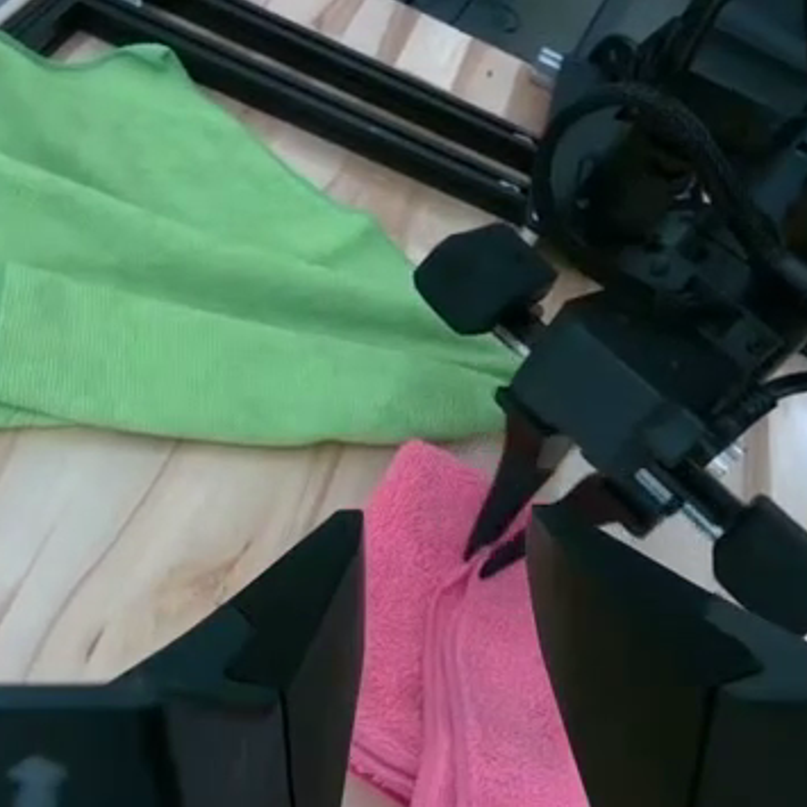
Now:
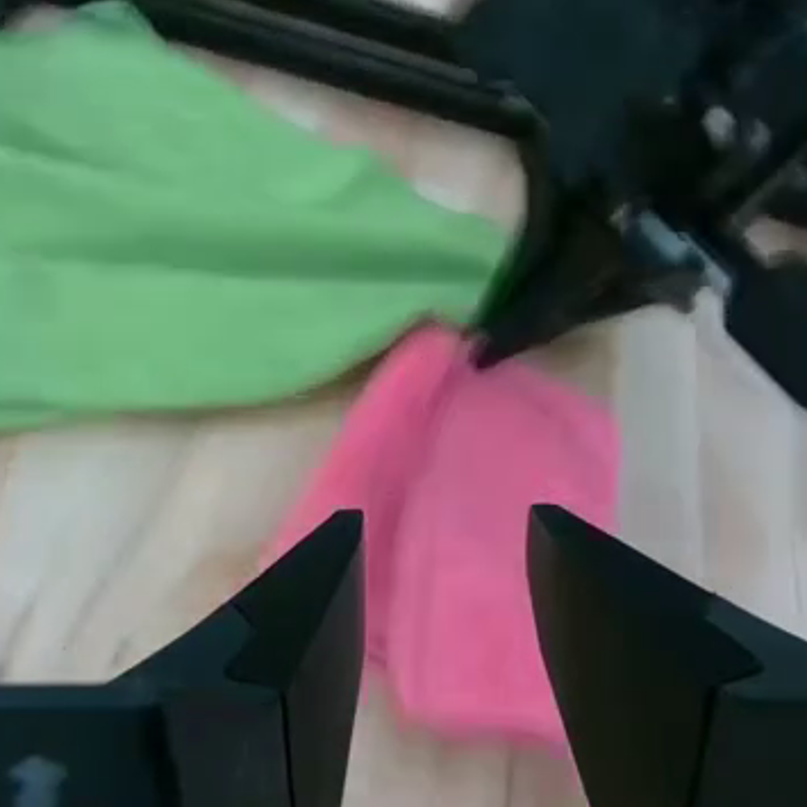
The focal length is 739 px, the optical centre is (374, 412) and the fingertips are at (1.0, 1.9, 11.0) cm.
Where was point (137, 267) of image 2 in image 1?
[148, 295]
